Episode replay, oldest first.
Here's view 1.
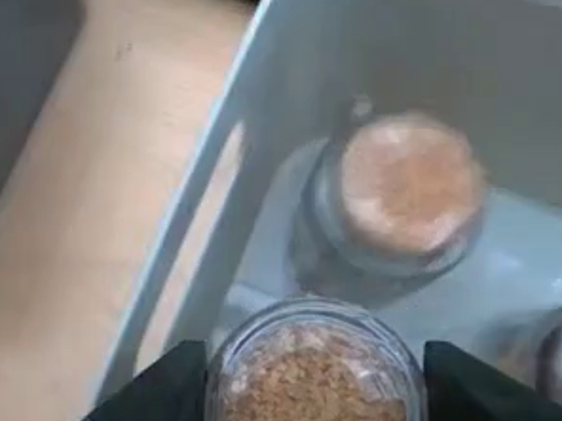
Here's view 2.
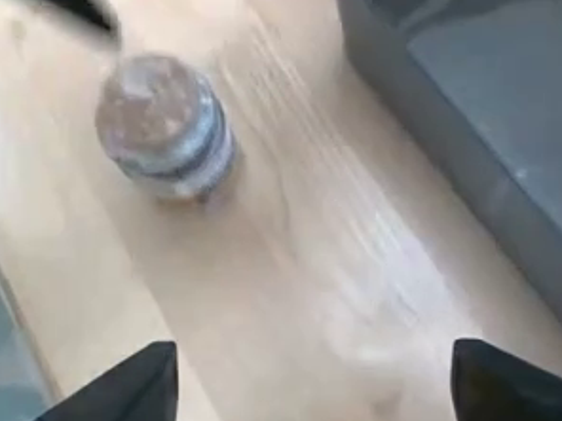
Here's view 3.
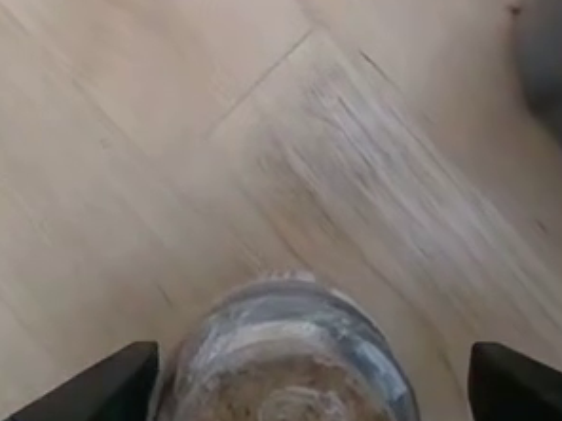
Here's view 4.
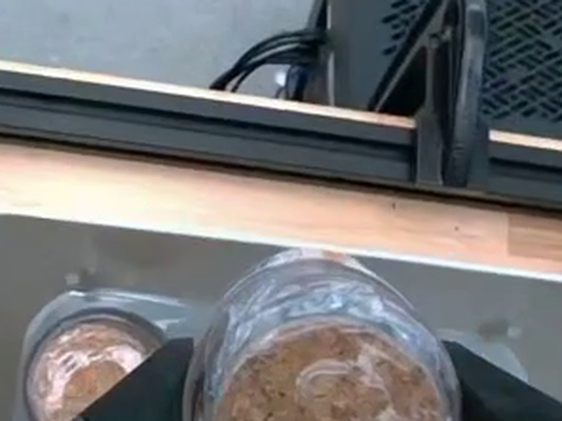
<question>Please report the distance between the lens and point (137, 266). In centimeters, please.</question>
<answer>15.0</answer>
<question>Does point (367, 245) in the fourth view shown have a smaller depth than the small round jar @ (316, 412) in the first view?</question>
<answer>No.</answer>
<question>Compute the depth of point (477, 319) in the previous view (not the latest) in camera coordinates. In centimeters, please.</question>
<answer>13.2</answer>
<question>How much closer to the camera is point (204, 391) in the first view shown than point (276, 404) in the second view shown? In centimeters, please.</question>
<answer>12.3</answer>
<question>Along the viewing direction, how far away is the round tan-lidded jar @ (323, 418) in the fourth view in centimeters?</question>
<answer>8.0</answer>
